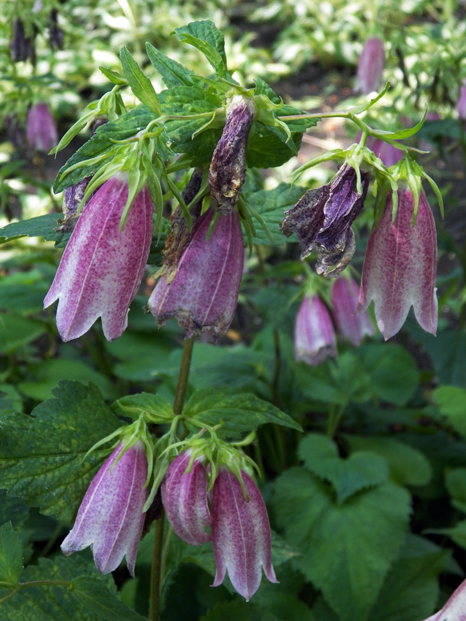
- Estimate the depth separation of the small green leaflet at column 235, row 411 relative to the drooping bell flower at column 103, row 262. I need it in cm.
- It's 4.5 cm farther away.
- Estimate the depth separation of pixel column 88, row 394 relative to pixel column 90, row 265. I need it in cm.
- It's 5.1 cm farther away.
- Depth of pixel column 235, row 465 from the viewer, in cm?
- About 30.3 cm.
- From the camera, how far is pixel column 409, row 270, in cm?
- The camera is 30.2 cm from pixel column 409, row 270.
